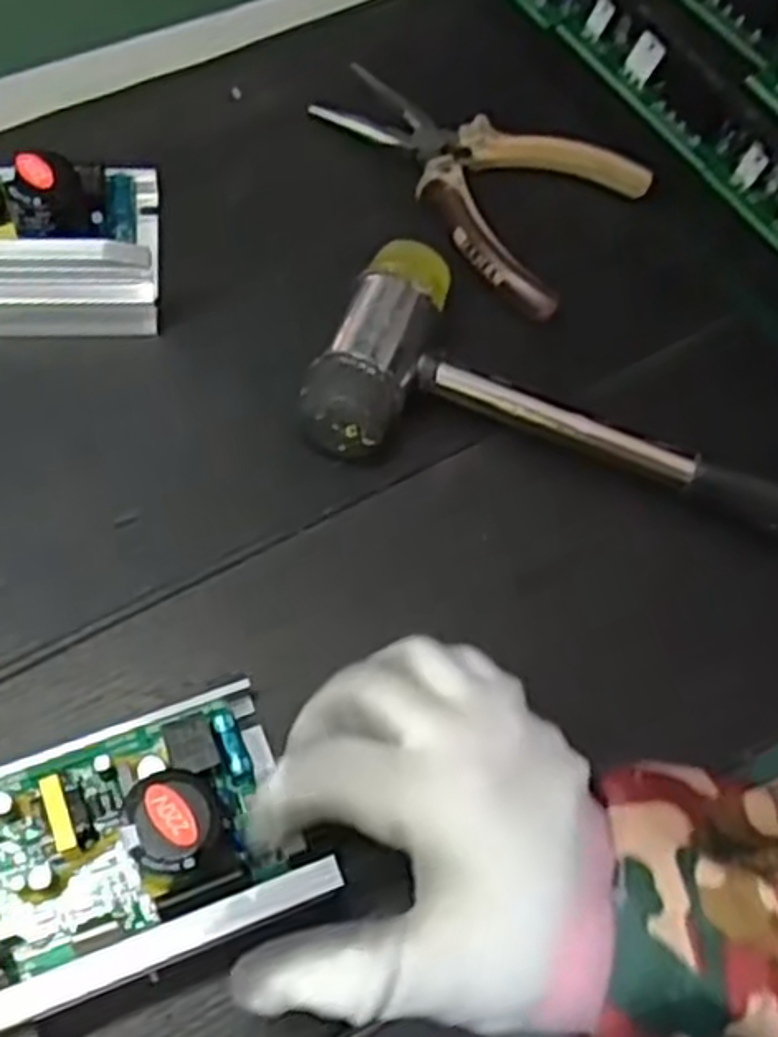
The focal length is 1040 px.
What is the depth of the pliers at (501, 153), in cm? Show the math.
Opposite edges: (309, 111), (558, 303)
Actual size across the view ≈ 14.2 cm
Size in the image = √((558 - 309)² + (303 - 111)²) = 314 px
Depth = focal length · actual size / size in the image = 1040 · 14.2 / 314 = 47.0 cm
